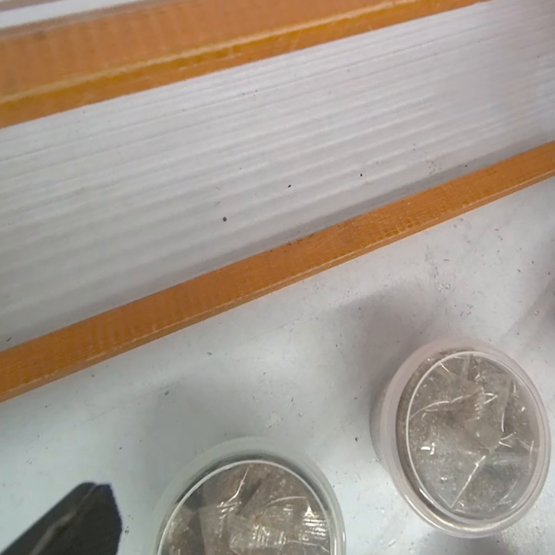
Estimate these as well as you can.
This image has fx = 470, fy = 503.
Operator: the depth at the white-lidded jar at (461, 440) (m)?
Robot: ~0.211 metres.
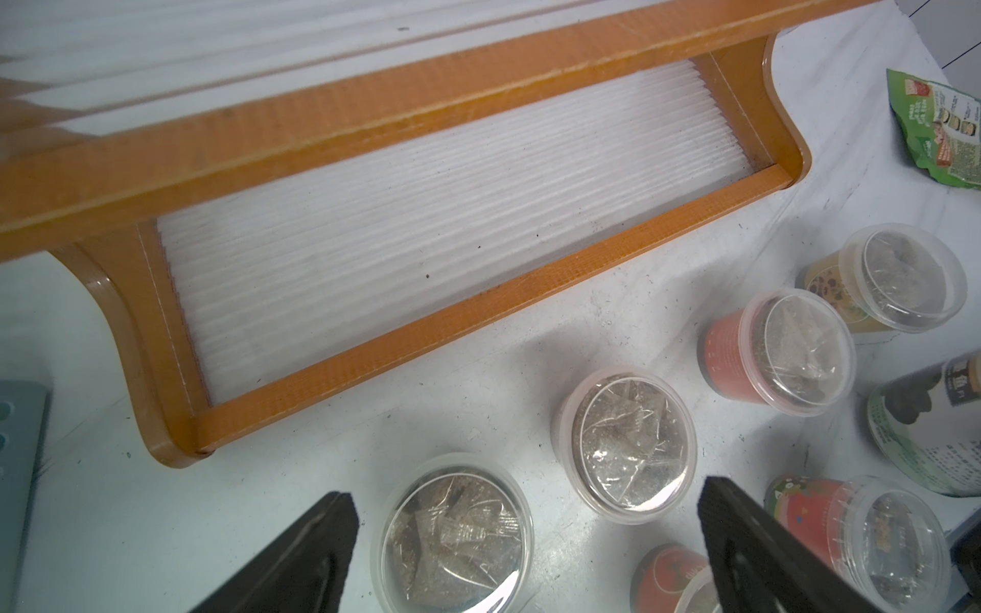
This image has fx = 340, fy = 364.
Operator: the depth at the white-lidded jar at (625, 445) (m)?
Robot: ~0.192 metres.
